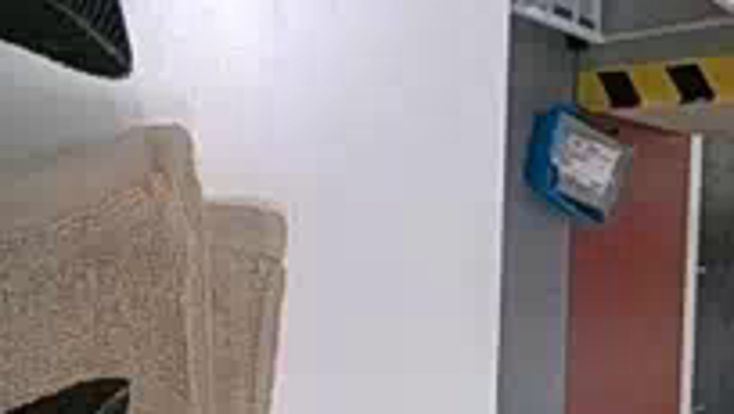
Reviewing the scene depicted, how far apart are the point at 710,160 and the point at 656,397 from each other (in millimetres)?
933

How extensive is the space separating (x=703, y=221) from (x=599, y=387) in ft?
3.124

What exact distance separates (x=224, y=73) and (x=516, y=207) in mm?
1655

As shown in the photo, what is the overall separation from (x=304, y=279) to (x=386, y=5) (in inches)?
4.75

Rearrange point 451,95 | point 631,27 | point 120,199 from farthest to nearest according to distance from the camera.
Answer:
point 631,27, point 451,95, point 120,199

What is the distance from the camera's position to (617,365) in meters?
2.321

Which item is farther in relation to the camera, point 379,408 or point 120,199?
point 379,408

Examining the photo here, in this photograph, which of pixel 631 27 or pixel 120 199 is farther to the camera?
pixel 631 27

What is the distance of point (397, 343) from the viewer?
34.3 cm

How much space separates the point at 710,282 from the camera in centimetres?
288.9

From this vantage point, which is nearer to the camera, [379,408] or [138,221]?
[138,221]

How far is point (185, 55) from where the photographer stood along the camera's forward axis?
10.47 inches

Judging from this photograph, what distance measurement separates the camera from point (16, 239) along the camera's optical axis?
0.226m

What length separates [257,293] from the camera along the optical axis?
278mm

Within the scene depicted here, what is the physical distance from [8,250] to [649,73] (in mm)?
1900

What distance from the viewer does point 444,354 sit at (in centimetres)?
36.6

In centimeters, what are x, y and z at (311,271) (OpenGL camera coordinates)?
(-2.1, -2.6, -30.7)

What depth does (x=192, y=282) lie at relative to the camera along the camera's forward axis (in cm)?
25.4

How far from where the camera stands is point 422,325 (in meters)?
0.354

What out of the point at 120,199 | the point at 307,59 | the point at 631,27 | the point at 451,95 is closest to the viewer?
the point at 120,199

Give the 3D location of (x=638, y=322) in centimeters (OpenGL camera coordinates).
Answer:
(86.9, -36.9, -243.0)

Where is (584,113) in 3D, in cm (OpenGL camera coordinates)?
(62.5, 26.7, -220.3)

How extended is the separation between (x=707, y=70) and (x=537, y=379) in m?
0.870
